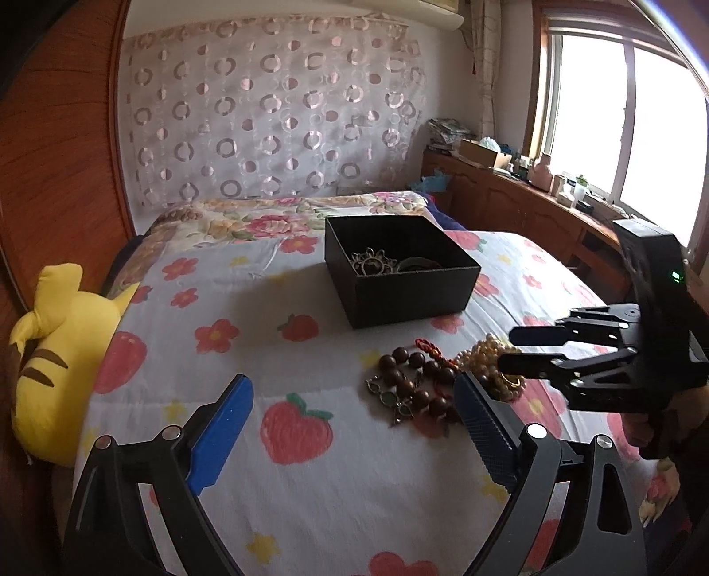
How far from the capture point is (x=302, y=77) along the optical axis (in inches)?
55.54

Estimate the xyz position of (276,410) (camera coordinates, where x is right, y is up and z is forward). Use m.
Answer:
(-0.054, -0.077, 0.175)

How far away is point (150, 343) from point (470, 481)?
0.29m

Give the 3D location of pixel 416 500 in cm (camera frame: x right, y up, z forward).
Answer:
(3.8, -12.0, 13.0)

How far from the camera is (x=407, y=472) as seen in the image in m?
0.14

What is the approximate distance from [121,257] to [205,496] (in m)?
1.07

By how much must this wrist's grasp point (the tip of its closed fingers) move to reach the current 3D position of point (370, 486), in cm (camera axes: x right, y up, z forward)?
(1.0, -7.7, 0.7)

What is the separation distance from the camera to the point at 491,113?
1570 mm

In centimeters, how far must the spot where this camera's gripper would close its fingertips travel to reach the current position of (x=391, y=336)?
11.6

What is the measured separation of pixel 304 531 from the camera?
111 mm

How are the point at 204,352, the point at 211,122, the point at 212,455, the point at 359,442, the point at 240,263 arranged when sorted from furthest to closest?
the point at 211,122, the point at 240,263, the point at 204,352, the point at 359,442, the point at 212,455

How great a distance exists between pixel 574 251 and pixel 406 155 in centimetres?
152.8

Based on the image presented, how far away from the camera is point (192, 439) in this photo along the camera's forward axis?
6.5 cm

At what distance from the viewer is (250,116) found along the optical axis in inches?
58.43

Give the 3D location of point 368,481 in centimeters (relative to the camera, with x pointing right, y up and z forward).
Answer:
(0.9, -11.0, 14.0)

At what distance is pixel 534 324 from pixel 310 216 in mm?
1066

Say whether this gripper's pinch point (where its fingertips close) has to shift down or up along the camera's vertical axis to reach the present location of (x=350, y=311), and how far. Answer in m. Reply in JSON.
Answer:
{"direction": "up", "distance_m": 0.026}

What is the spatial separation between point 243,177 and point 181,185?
48.6 centimetres

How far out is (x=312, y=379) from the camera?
200 mm

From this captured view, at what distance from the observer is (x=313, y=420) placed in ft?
0.57

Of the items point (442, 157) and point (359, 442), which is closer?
point (359, 442)

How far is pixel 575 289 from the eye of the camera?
1.125ft

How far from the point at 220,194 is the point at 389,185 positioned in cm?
136.0

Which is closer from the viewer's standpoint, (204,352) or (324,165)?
(204,352)

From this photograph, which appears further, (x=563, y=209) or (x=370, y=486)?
(x=563, y=209)

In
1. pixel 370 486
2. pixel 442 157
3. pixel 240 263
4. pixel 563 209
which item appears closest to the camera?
pixel 370 486

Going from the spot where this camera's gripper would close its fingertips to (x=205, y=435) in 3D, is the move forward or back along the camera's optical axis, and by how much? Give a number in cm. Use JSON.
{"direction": "back", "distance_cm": 6.3}
